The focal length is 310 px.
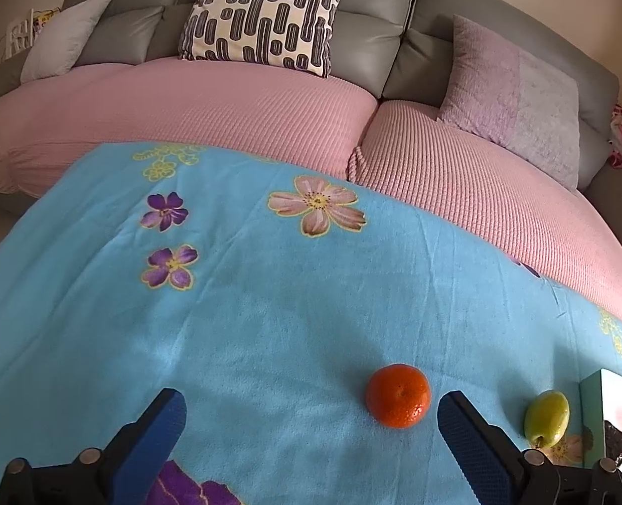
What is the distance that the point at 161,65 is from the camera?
58.0 centimetres

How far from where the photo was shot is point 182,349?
0.17 meters

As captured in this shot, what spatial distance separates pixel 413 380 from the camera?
157mm

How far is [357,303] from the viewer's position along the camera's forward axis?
21.6 centimetres

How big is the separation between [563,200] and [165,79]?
84.3cm

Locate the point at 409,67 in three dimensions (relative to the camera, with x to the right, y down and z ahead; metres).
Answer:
(0.265, -0.521, 0.704)

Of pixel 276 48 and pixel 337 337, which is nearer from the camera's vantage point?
pixel 337 337

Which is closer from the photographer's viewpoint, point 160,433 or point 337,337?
point 160,433

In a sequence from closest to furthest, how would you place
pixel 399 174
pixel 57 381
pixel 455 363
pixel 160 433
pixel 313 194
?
1. pixel 160 433
2. pixel 57 381
3. pixel 455 363
4. pixel 313 194
5. pixel 399 174

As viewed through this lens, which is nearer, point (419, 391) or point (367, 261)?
point (419, 391)

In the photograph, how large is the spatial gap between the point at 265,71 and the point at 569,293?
680 mm

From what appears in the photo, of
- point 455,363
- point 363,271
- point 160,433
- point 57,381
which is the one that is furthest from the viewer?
point 363,271

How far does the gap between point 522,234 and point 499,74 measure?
45.4 cm

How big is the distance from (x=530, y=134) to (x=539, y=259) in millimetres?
383

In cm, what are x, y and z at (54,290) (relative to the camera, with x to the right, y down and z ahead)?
(-19.1, 1.9, 16.8)

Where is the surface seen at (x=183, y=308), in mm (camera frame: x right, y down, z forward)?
(-84, 35, 186)

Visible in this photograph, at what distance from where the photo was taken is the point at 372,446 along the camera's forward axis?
0.15 m

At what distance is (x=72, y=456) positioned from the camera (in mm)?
102

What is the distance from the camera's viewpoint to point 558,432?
0.14 m

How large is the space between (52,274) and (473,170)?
54.8 cm

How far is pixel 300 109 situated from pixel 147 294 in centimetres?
39.7

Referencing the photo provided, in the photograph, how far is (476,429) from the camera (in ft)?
0.23

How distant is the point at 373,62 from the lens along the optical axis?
2.348ft
